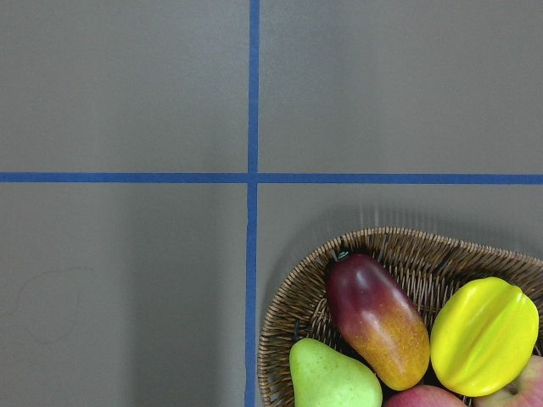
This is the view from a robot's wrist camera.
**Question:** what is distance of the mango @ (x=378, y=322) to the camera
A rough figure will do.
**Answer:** 12 inches

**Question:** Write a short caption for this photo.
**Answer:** Fruit basket on a taped grey surface

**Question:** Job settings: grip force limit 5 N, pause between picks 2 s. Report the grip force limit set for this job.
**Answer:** The grip force limit is 5 N.

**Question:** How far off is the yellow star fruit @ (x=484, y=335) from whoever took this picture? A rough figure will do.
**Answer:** 12 inches

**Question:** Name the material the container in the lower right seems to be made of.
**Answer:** Woven wicker

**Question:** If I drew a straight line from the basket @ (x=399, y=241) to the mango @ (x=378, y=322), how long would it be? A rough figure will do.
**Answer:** 3 inches

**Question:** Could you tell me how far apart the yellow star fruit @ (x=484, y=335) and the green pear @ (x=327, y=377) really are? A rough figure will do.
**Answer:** 5 inches

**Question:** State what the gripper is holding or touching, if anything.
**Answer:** No gripper is visible, and nothing is seen being held or touched.

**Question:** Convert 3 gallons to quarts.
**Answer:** 12 quarts

